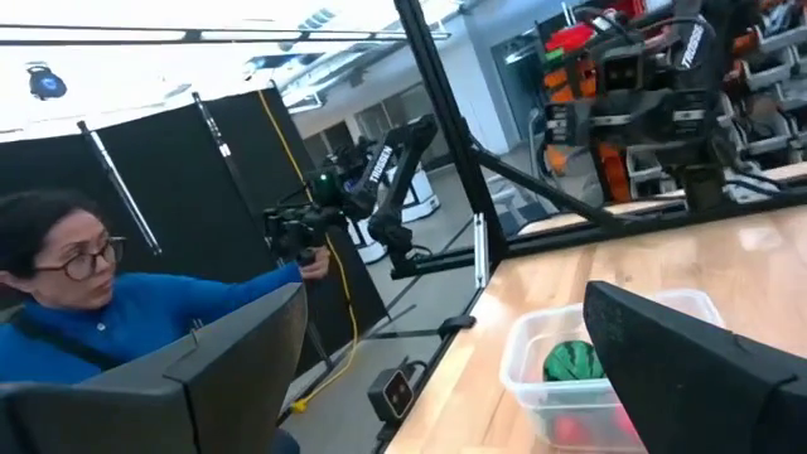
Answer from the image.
* **the watermelon @ (570, 363) L/R of the gripper:** Right.
* **the watermelon @ (570, 363) forward distance from tips along the gripper's pointing direction:** 19.7 cm.
* **EE-frame vertical error the watermelon @ (570, 363):** 18.1 cm down.
